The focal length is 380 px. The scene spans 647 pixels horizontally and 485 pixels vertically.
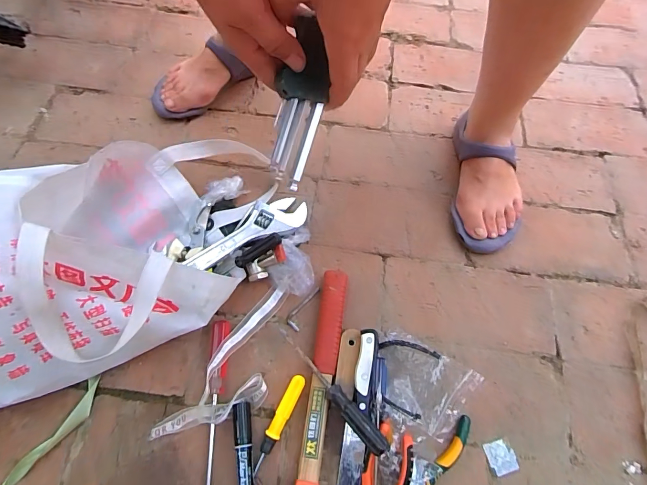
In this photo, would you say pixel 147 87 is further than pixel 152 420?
Yes

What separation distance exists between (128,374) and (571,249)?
2.140 feet

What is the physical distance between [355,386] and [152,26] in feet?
2.524

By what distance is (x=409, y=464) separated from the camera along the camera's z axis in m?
0.422

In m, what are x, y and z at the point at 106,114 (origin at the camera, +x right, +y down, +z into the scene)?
(-0.373, -0.220, 0.654)

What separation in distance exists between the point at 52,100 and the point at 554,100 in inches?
36.34

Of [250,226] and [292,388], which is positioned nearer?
[292,388]

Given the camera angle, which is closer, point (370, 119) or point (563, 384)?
point (563, 384)

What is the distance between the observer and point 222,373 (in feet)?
1.527

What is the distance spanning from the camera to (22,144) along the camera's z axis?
0.624m

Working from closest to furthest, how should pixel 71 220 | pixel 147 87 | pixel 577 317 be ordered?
pixel 71 220 → pixel 577 317 → pixel 147 87

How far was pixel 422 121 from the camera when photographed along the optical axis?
0.689m

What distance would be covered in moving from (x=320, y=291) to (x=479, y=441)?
26.7cm

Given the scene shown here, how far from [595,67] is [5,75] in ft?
3.810

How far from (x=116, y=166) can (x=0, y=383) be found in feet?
0.962

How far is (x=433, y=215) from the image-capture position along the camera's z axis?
23.32 inches

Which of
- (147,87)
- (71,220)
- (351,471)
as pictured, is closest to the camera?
(351,471)

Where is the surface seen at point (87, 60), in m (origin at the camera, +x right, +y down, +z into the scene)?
(-0.446, -0.342, 0.718)

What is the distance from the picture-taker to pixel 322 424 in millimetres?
440

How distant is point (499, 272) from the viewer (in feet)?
1.828

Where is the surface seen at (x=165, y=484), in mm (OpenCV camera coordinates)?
(-178, 272, 429)

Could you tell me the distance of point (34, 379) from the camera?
0.414 m

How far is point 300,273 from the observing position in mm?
510
